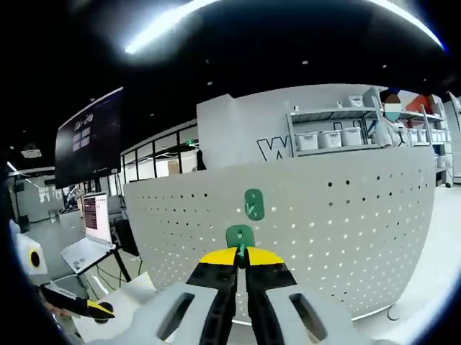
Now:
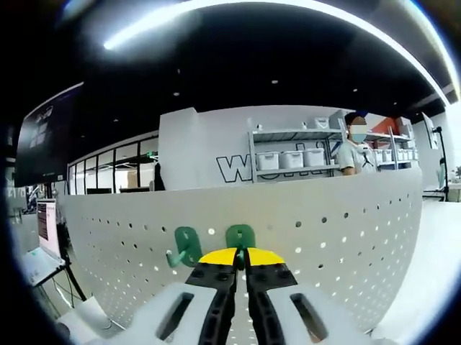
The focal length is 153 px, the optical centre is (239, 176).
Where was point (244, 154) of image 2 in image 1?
[284, 136]
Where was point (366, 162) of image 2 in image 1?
[401, 142]
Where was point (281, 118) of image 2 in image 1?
[316, 98]
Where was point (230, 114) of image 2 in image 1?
[266, 97]
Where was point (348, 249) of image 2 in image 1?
[366, 208]
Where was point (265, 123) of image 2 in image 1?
[302, 104]
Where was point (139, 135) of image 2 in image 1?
[178, 125]
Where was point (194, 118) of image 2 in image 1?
[231, 105]
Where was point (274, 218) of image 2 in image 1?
[312, 180]
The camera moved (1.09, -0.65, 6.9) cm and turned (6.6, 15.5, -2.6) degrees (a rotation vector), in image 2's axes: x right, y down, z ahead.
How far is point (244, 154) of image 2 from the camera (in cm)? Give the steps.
In image 1: (284, 136)
Lens distortion: small
Corrected for the turn = (284, 136) rotated by (-6.6, -15.5, 2.6) degrees = (242, 157)
Shift in y = 157 − 154 = 3 px, too small to triangulate
Depth by eye ≈ 258.4 cm
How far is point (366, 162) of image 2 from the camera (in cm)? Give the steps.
In image 1: (401, 142)
Lens distortion: too large to triangulate
Depth by eye ≈ 92.5 cm
